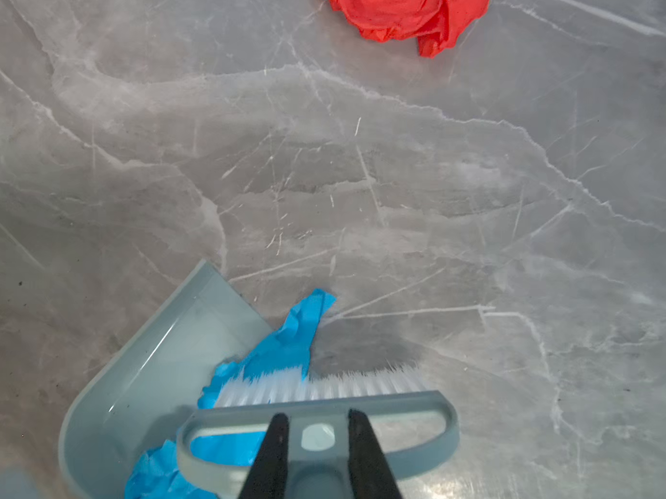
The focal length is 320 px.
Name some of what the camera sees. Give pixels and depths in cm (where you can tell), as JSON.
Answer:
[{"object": "brush", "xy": [318, 400]}, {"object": "red wad", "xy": [398, 0], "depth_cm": 20.3}]

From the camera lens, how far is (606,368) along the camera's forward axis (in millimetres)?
185

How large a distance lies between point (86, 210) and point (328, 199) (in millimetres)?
155

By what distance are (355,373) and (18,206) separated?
0.236 metres

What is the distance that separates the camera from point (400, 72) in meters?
0.209

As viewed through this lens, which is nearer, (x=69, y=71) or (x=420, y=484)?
(x=420, y=484)

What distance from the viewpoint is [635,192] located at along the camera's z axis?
0.645ft

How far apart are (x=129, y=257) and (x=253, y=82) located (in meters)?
0.131

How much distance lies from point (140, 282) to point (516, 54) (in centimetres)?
27.0

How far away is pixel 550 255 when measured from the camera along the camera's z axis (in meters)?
0.193

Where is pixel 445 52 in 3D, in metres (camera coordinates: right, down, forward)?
(0.072, -0.119, 0.211)

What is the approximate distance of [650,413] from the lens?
0.182 m

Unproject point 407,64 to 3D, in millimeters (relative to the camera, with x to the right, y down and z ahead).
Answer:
(47, -111, 210)

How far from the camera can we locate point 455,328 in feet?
0.619

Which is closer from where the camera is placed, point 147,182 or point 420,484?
point 420,484

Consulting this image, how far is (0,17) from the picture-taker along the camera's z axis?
220 millimetres

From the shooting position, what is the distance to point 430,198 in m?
0.198
